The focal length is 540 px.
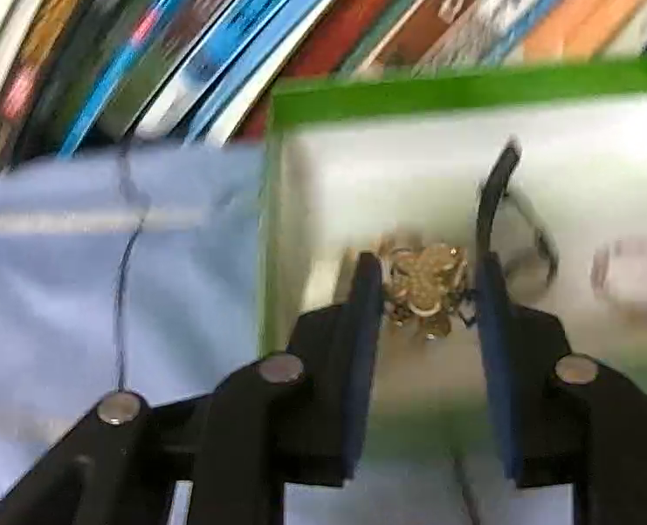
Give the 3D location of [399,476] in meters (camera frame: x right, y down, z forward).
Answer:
(0.030, 0.100, 0.233)

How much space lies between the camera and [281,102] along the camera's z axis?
0.316 m

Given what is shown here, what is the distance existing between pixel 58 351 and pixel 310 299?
15.9 cm

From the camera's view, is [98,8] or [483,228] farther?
[483,228]

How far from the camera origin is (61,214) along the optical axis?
1.158ft

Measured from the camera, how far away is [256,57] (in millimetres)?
307

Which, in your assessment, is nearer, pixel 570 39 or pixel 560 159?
pixel 570 39

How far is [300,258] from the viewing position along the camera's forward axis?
1.037 feet

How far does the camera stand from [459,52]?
0.304 metres

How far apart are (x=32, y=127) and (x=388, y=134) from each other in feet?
0.803

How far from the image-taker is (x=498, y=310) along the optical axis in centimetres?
9.7

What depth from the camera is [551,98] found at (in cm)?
32.0

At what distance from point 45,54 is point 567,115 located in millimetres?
332

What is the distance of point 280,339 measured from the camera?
0.230m

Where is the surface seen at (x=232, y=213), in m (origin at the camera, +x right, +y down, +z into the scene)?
(-0.059, -0.030, 0.347)

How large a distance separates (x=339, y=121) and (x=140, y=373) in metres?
0.196

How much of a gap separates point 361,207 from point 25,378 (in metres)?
0.241

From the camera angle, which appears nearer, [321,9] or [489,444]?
[489,444]

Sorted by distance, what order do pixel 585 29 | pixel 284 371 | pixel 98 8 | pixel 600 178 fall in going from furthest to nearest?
pixel 600 178 > pixel 585 29 > pixel 98 8 > pixel 284 371

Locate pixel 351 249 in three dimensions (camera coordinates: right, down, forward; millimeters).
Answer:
(17, -8, 322)

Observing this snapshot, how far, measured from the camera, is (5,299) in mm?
322

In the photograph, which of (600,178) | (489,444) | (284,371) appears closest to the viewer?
(284,371)

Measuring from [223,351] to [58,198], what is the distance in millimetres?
163
